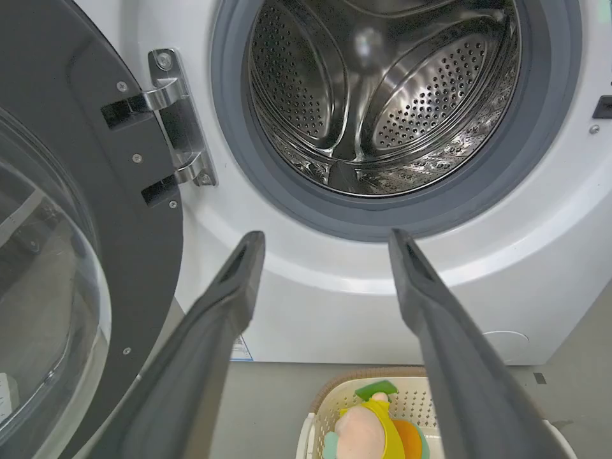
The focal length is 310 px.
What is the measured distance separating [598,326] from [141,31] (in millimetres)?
894

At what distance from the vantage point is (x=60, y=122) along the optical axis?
226mm

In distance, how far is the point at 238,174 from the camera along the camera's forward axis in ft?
1.187

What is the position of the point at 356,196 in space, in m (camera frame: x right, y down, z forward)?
(0.075, -0.050, 0.460)

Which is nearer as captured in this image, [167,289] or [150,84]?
[150,84]

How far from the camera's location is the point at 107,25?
10.22 inches

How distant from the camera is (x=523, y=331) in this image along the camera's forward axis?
454mm

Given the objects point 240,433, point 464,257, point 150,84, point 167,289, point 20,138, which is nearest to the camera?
point 20,138

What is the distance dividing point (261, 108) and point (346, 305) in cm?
29.5

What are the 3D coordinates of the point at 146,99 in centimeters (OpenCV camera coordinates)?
(-14.0, -11.4, 27.7)

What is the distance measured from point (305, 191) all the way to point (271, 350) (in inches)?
12.32

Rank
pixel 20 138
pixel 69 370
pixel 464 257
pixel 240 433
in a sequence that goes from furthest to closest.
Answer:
pixel 240 433 → pixel 464 257 → pixel 69 370 → pixel 20 138

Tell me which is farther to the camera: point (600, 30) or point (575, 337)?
point (575, 337)

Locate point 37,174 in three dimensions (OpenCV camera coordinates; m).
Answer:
(-0.192, -0.040, 0.231)

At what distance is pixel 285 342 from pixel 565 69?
1.713 ft

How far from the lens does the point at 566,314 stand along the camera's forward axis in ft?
1.375

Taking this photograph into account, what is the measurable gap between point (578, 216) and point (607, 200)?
31 millimetres

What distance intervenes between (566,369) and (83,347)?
732 millimetres

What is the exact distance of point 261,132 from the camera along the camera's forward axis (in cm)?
37.0

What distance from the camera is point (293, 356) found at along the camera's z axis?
575 millimetres

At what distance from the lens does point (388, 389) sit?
0.441 meters

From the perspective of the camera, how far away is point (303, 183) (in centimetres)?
43.8

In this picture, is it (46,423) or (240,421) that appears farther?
(240,421)
